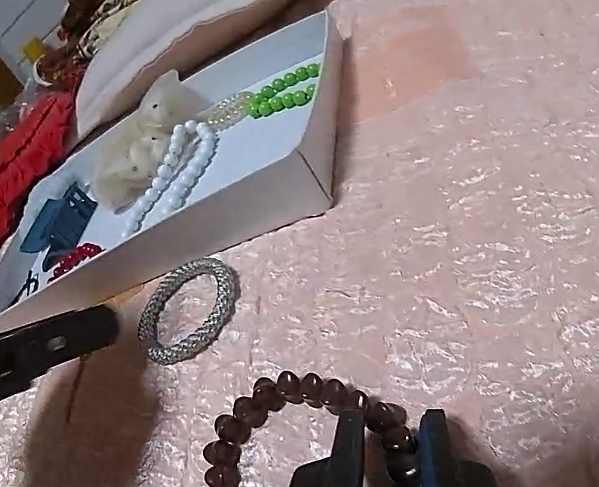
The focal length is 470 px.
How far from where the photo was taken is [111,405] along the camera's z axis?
0.201 metres

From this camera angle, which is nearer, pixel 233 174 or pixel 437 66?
pixel 437 66

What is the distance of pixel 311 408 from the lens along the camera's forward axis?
14.4 centimetres

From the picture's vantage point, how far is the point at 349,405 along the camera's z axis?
5.24 inches

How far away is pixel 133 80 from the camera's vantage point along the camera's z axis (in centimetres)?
50.2

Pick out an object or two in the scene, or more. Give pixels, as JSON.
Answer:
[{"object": "brown bead bracelet", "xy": [256, 436]}]

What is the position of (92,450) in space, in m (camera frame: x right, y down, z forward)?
(-0.102, 0.092, 0.189)

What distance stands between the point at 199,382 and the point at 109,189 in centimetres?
20.3

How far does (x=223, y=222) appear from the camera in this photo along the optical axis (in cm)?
21.6

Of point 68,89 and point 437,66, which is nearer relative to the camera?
point 437,66

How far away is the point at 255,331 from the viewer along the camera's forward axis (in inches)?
7.13

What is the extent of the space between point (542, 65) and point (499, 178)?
0.301 ft

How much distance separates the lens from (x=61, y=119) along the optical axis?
54.8cm

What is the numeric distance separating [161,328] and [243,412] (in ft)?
0.271

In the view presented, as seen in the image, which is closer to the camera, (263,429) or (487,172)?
(263,429)

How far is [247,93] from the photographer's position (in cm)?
34.1

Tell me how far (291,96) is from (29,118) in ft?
1.748

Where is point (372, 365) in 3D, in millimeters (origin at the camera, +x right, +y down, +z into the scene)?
(23, 39, 142)
